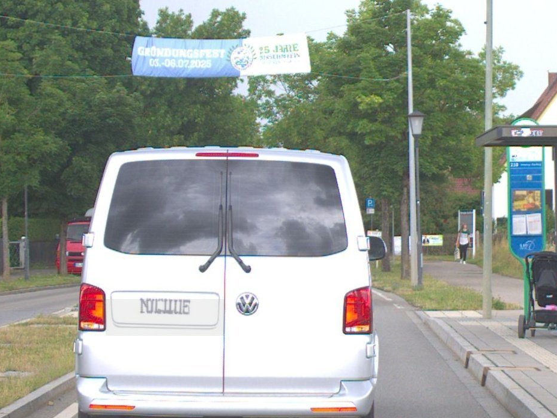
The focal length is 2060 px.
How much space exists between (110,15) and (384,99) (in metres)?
27.0

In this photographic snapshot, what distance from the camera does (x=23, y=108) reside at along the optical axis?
55.5 metres

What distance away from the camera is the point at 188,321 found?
11.9 m

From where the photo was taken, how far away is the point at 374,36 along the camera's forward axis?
2194 inches

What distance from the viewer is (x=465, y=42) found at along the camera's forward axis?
183 ft

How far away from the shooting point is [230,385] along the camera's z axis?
39.0 feet

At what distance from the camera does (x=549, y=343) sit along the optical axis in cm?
2429

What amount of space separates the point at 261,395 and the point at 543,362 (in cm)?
954

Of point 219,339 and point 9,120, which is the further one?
point 9,120

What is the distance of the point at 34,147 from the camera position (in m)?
54.6

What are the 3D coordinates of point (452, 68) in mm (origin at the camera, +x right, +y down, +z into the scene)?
(4730, -3785, 55707)

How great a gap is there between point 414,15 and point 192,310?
44.5 m

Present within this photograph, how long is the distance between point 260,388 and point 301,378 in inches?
9.5

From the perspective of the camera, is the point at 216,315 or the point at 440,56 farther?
the point at 440,56

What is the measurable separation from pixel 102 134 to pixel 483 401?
43110mm

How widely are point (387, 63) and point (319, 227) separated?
141 ft

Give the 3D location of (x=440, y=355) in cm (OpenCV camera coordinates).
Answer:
(193, 173, 2446)

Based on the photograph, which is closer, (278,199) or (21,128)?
(278,199)

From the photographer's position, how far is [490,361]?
2139 centimetres

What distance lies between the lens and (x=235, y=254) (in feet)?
39.1

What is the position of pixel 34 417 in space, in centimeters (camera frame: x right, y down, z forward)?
(-182, 154, 1533)
